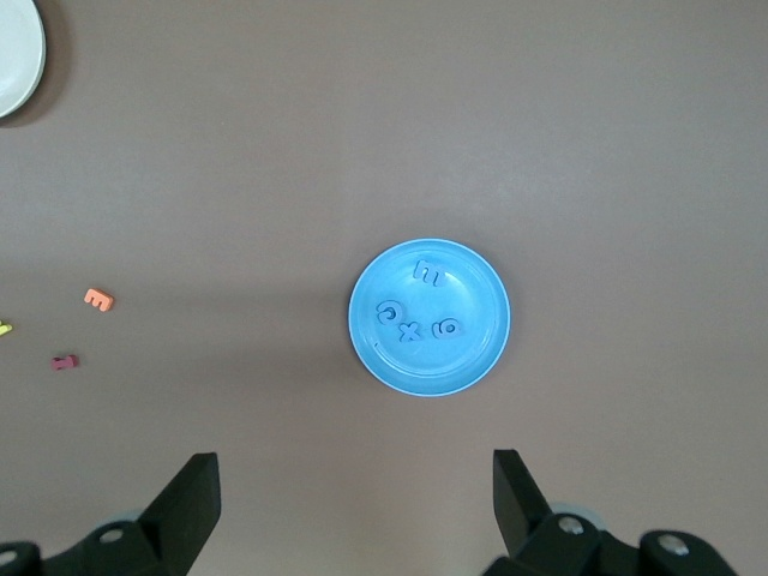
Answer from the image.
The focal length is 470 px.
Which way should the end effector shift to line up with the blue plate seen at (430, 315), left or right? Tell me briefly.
Pretty sure it's right.

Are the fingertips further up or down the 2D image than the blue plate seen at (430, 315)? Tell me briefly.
In the 2D image, the fingertips appear further down.

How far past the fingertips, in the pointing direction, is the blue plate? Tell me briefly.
About 42.1 centimeters.

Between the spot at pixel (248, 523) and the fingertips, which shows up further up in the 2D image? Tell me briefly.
In the 2D image, the fingertips appear further up.

